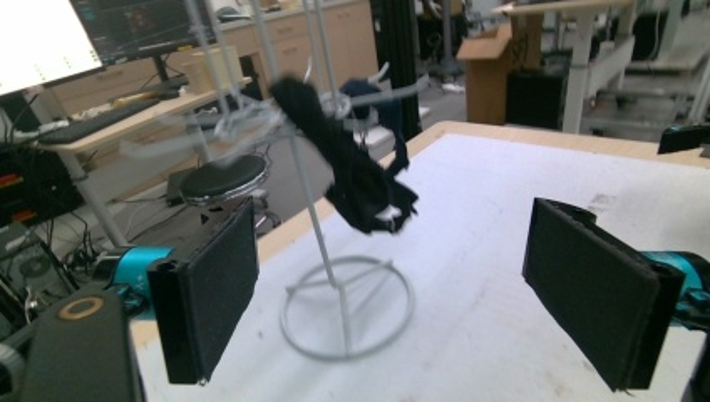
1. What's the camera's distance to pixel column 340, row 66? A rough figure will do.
3.07 m
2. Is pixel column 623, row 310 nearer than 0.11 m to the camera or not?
yep
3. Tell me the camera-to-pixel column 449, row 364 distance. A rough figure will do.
0.30 m
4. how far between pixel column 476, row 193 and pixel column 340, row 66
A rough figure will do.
2.82 m
